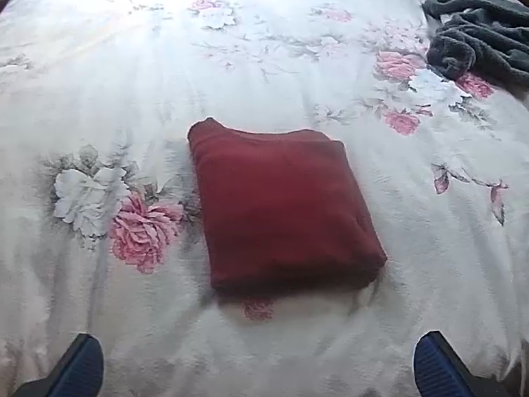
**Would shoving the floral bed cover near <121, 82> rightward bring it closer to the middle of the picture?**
yes

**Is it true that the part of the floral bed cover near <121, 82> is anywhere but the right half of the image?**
yes

